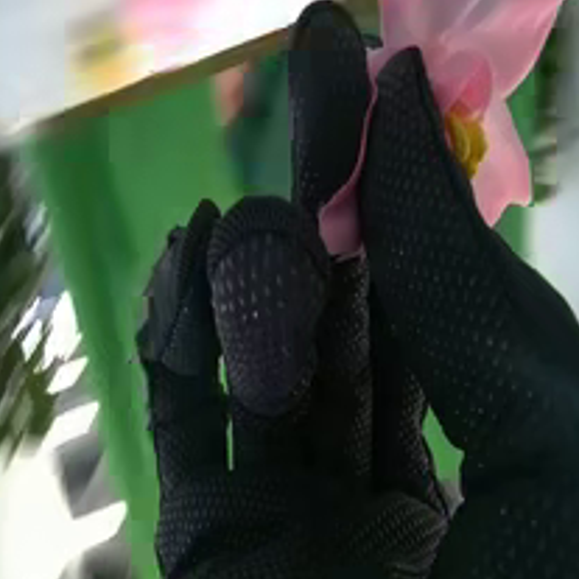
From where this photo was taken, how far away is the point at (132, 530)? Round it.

1.3 meters

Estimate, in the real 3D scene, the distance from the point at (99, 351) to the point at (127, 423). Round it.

0.2 meters

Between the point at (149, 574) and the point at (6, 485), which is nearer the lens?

the point at (149, 574)

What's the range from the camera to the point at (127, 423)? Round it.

1.3 meters

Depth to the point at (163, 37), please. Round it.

0.2 meters

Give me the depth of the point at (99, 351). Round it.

1.3 meters

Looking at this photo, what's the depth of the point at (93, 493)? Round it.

3.3 meters

